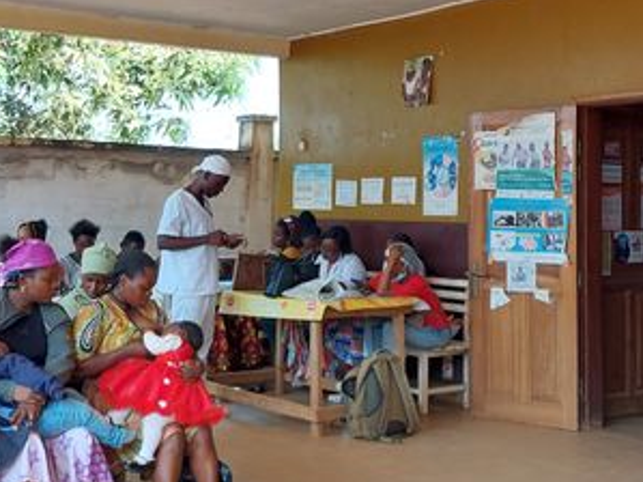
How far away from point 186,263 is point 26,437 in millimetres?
2504

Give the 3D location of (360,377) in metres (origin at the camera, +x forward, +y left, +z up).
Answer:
(6.08, -0.23, -0.79)

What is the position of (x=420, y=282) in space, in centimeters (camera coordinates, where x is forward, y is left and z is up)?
(680, -65, -27)

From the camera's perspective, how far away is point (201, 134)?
1484 cm

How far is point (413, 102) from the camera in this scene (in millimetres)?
7465

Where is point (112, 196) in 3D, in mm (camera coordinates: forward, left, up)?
(8367, 1663, 354)

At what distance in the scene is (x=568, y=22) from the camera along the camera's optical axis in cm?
625

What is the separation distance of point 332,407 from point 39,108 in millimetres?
8264

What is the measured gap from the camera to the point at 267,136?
9.13m

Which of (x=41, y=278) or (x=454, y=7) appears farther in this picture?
(x=454, y=7)

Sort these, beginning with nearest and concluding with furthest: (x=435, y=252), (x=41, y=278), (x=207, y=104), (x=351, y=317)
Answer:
1. (x=41, y=278)
2. (x=351, y=317)
3. (x=435, y=252)
4. (x=207, y=104)

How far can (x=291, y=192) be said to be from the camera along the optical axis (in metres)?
8.82

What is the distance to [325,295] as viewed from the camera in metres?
6.37

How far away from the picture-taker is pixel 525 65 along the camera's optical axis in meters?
6.57

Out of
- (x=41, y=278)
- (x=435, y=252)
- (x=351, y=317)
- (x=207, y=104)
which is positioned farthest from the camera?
(x=207, y=104)

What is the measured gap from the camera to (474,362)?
6.82 meters

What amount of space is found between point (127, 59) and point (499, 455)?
371 inches

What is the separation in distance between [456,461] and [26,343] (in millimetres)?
2551

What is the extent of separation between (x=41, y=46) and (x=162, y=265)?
7.43 m

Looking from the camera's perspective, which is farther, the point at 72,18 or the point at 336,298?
the point at 72,18

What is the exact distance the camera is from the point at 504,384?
662 cm

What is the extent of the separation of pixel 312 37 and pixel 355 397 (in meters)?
3.55

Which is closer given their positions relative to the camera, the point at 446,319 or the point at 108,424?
the point at 108,424
